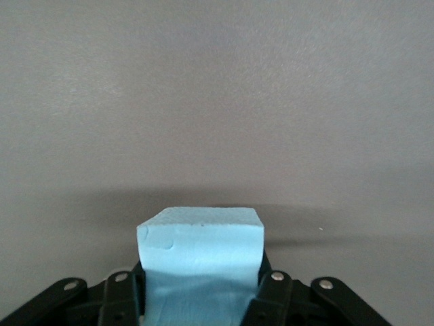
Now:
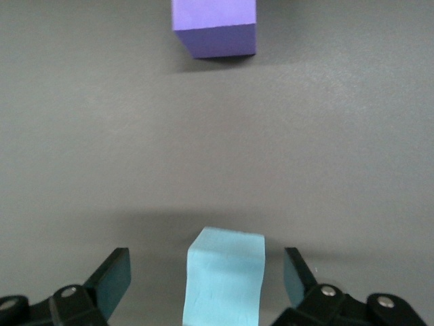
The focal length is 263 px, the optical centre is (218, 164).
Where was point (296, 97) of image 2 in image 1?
[295, 18]
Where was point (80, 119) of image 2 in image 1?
[15, 58]
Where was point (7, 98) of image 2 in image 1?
out of view
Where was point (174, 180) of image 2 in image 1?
[146, 133]
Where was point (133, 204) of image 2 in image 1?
[96, 165]
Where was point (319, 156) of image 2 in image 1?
[323, 93]
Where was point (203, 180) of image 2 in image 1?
[182, 131]
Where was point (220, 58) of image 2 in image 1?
out of view
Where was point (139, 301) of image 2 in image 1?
hidden
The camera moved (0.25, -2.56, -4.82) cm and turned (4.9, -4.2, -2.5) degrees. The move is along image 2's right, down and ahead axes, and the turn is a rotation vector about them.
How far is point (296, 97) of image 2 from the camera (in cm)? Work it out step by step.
Same point in image 1: (295, 18)
Lens distortion: small
Without the rotation = (295, 18) rotated by (-4.9, 4.2, 2.5) degrees = (318, 47)
Disparity in y = 47 - 97 = -50 px
Pixels from centre = 47 - 164 = -117 px
Depth = (focal length * move down - pixels from centre * move ahead) / disparity = (263 * (-2.56) - (-117) * (-4.82)) / (-50) = (-673.28 - 563.94) / (-50) = -1237.22 / (-50) = 24.7 cm
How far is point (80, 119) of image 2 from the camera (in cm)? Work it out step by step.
Same point in image 1: (15, 58)
Lens distortion: small
Without the rotation = (15, 58) rotated by (-4.9, 4.2, 2.5) degrees = (53, 80)
Disparity in y = 80 - 119 = -39 px
Pixels from centre = 80 - 164 = -84 px
Depth = (focal length * move down - pixels from centre * move ahead) / disparity = (263 * (-2.56) - (-84) * (-4.82)) / (-39) = (-673.28 - 404.88) / (-39) = -1078.16 / (-39) = 27.6 cm
